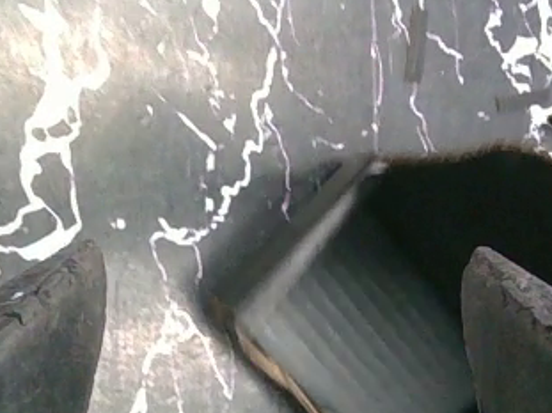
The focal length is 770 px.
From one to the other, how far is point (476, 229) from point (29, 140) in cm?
14.9

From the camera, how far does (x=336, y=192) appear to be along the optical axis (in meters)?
0.286

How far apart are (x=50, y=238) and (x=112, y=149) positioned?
0.035 metres

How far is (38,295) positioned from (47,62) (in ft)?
0.490

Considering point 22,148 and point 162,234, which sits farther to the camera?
point 162,234

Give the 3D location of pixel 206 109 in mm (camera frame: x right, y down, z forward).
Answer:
(-24, -34, 268)

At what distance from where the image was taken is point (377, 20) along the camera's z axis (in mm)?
298

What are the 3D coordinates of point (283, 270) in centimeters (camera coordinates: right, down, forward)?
(0.3, 2.3, 27.9)

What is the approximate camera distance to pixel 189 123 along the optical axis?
0.872 feet

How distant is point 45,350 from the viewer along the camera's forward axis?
0.113 meters

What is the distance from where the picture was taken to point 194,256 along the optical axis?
270 millimetres

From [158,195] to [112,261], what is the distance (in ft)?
0.087

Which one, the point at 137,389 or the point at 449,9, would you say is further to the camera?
the point at 449,9

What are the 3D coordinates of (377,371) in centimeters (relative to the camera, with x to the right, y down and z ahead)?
(3.9, 6.3, 29.9)

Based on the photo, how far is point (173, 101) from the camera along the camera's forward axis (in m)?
0.263

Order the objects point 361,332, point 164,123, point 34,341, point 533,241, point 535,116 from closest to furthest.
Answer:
point 34,341 < point 533,241 < point 164,123 < point 361,332 < point 535,116

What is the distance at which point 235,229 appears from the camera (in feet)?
0.907

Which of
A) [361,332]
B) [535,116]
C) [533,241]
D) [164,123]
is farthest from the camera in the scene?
[535,116]

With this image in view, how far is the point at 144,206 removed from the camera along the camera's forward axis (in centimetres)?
26.1

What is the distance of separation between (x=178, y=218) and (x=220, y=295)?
3.2 cm

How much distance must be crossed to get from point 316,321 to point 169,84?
102mm

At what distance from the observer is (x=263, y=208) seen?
281 mm
